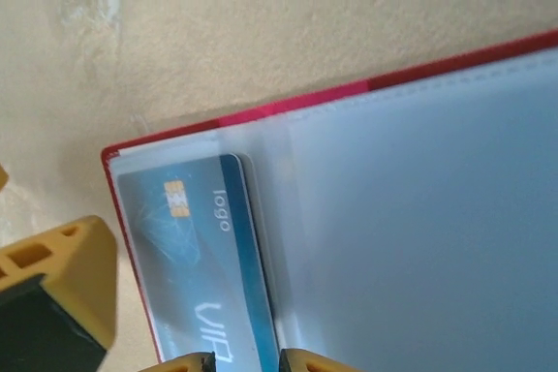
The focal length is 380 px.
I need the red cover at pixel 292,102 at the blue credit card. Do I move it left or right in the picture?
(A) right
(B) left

B

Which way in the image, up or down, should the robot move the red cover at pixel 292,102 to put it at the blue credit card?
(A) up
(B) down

B

